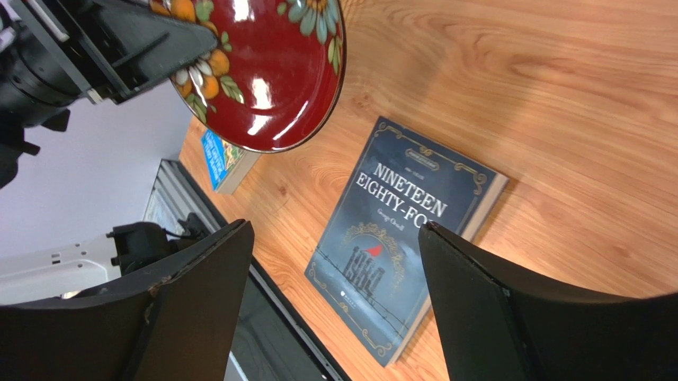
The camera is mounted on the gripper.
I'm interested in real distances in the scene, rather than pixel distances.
Calculate the distance from the spot at (x=142, y=203) to the spot at (x=217, y=164). Reply in plain English.
The spot at (x=142, y=203) and the spot at (x=217, y=164) sit about 37.0 centimetres from each other.
Checking: how far is the spot at (x=511, y=73) from my camera right now? Reply in plain English.
The estimated depth of the spot at (x=511, y=73) from the camera is 29.2 centimetres.
Need the camera-distance difference: the spot at (x=217, y=164) minus the spot at (x=87, y=264). Reply in plain English.
The additional distance from the camera to the spot at (x=217, y=164), beyond the spot at (x=87, y=264), is 11.8 centimetres.
How much distance separates the camera from the spot at (x=142, y=203)? Reply in plain English.
From the lens, the spot at (x=142, y=203) is about 81.0 centimetres away.
Estimate how far from the lens the spot at (x=92, y=348) is. Reply in plain English.
The spot at (x=92, y=348) appears at a camera distance of 5.7 centimetres.
the depth at the spot at (x=352, y=252)? Reply in plain English.
Looking through the camera, the spot at (x=352, y=252) is about 36.8 centimetres away.
